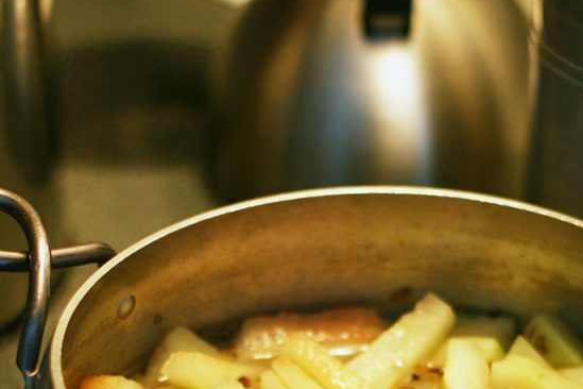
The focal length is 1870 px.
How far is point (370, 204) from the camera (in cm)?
62.8
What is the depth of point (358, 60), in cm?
73.8
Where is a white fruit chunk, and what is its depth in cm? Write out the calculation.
Pixel: (310, 325)
Edges: (237, 339), (383, 324)
Apparent size = √((383 - 237)² + (339 - 324)²) = 147 px
True size ≈ 5.2 cm
Distance = focal length · true size / apparent size = 1870 · 5.2 / 147 = 66.1 cm
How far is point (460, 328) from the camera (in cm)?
65.6
